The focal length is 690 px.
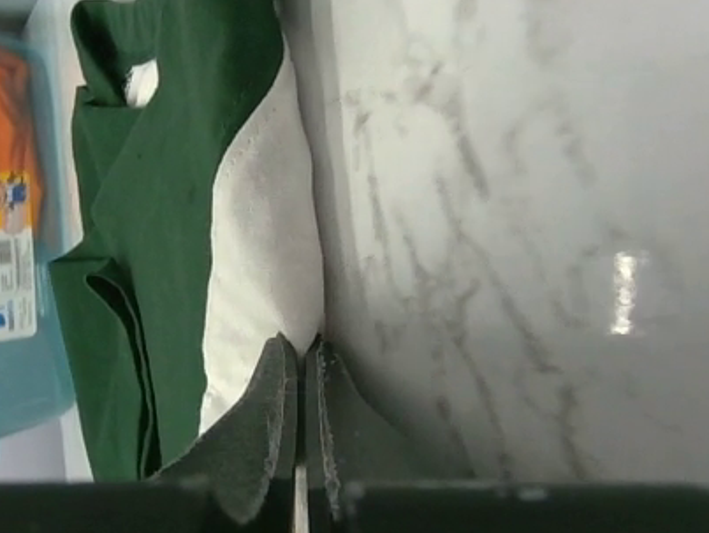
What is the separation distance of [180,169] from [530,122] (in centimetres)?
14.4

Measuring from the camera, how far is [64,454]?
0.752 meters

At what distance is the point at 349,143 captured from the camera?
137mm

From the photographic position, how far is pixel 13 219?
0.483 m

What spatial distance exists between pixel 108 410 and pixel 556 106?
317 mm

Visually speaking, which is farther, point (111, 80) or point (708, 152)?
point (111, 80)

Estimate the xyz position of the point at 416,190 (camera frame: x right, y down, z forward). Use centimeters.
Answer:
(1.1, -1.3, 12.0)

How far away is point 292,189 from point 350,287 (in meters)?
0.025

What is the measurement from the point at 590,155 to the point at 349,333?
7.2 centimetres

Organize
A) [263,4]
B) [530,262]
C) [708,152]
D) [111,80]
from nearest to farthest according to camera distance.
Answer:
1. [708,152]
2. [530,262]
3. [263,4]
4. [111,80]

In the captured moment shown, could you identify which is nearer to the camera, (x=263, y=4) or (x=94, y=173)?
(x=263, y=4)

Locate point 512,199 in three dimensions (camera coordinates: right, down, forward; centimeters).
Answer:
(2.3, -1.0, 10.0)

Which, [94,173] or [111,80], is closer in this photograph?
[111,80]

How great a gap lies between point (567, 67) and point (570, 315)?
0.106 feet

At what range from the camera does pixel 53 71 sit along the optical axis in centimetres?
46.9

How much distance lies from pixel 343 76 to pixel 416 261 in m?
0.041

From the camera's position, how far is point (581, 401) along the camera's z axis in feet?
0.307

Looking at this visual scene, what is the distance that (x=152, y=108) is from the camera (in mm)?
233

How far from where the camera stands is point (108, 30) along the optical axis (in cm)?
27.6

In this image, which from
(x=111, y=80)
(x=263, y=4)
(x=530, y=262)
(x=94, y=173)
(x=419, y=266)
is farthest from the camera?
(x=94, y=173)

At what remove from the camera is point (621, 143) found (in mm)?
84

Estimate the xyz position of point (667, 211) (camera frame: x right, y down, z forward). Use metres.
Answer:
(0.035, -0.006, 0.079)

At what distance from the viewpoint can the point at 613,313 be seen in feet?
0.287
